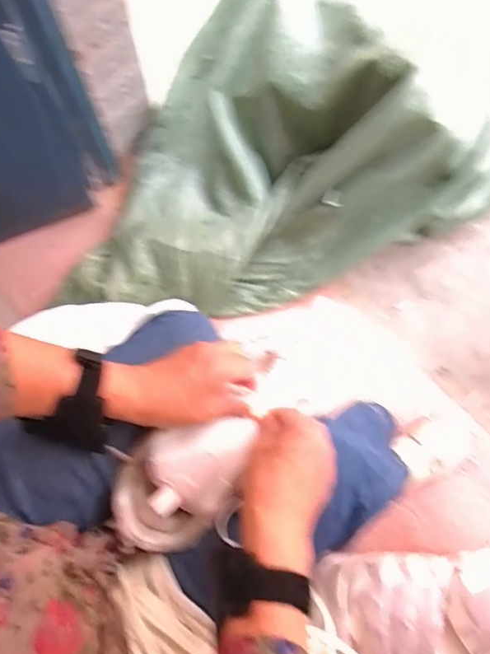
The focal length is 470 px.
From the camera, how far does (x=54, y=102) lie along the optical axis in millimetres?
795

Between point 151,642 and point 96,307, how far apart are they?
1.464 ft

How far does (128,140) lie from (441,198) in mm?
641

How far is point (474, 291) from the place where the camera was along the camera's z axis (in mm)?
991

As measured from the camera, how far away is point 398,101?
73.1 cm

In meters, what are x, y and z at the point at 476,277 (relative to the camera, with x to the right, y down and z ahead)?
(0.493, -0.104, 1.007)

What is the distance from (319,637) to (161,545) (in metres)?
0.333

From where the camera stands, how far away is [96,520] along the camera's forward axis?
1.377 ft

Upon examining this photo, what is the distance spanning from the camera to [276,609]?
274 mm

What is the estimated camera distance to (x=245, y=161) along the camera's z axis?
0.911 metres

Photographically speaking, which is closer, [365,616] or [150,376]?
[150,376]

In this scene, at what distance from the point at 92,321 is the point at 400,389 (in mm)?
567

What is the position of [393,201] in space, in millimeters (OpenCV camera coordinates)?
(265, -224, 846)

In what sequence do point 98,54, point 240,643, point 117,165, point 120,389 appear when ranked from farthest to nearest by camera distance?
point 117,165 → point 98,54 → point 120,389 → point 240,643

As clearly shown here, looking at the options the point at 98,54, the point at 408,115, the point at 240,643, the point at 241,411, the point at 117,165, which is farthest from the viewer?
the point at 117,165

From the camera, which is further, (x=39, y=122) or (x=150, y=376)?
(x=39, y=122)

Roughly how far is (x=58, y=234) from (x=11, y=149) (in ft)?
0.751

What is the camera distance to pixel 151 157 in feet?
3.302

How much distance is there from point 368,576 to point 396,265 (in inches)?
23.65

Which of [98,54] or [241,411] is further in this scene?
[98,54]

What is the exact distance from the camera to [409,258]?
39.71 inches

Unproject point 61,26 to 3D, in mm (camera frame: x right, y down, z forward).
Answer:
(-284, -464, 735)

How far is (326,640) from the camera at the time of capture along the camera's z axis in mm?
609
